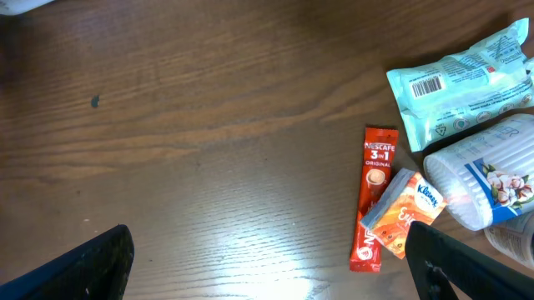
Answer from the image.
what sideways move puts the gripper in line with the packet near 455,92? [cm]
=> 18 cm right
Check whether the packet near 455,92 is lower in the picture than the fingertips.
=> no
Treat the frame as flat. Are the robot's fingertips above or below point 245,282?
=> above
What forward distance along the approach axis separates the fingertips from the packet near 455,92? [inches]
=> 7 in
